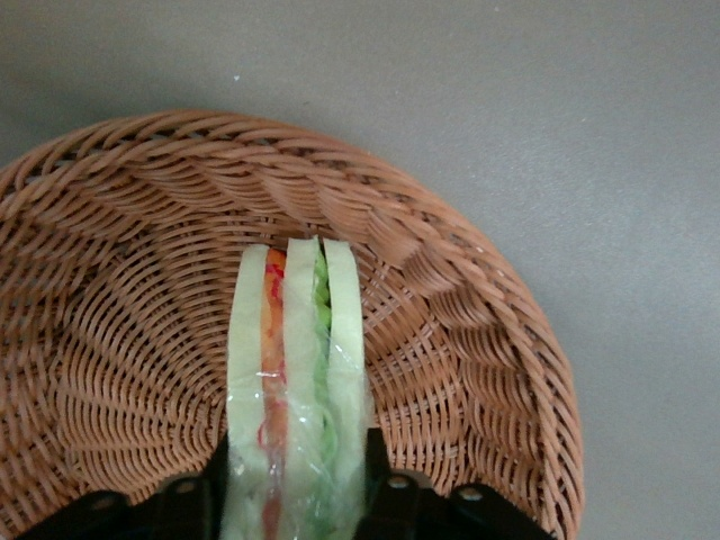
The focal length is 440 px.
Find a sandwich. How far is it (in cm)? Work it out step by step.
Pixel: (298, 404)
Edge pixels: (227, 387), (366, 392)
Size in the image = sqrt((366 - 227)**2 + (392 - 387)**2) = 139 px
Real size ~ 4.5 cm
Depth = focal length * real size / size in the image = 440 * 4.5 / 139 = 14.2 cm
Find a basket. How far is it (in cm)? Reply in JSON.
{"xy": [131, 216], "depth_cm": 18.7}
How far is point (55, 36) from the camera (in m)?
0.200
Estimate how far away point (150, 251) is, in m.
0.200
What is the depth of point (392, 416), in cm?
20.3
